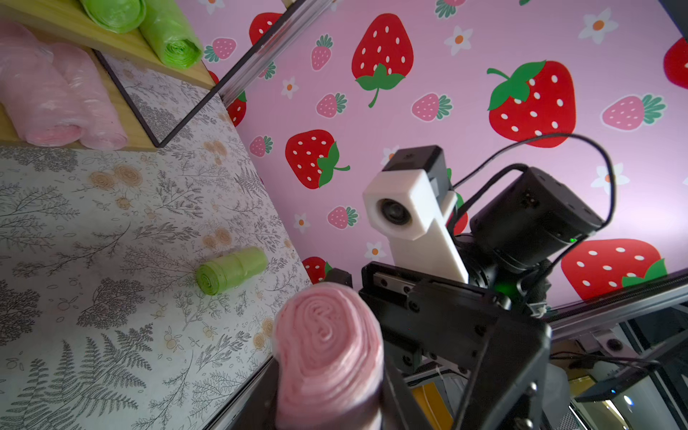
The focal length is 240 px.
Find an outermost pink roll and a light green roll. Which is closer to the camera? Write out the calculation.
Outermost pink roll: pixel (328, 335), depth: about 8.2 cm
Light green roll: pixel (118, 15), depth: about 24.3 cm
Comparison: 8.2 < 24.3
Closer: outermost pink roll
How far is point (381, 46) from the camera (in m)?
0.636
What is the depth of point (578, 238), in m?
0.154
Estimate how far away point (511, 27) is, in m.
0.547
